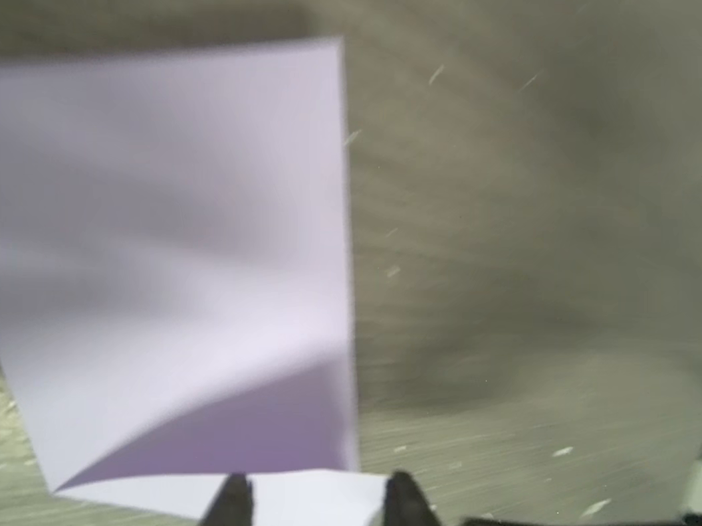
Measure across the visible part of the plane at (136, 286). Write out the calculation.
True span ≈ 12.7 cm
Endpoints: (115, 57), (157, 512)
Apparent span = sqrt((157 - 115)^2 + (512 - 57)^2) = 457 px
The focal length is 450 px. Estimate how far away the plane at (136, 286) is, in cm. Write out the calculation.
Distance from the camera = focal length * true span / apparent span = 450 * 12.7 / 457 = 12.5 cm
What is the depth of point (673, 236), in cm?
31.7
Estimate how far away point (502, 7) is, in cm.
17.1
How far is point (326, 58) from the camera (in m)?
0.14
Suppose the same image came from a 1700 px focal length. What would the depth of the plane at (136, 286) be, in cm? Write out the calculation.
Distance from the camera = focal length * true span / apparent span = 1700 * 12.7 / 457 = 47.2 cm
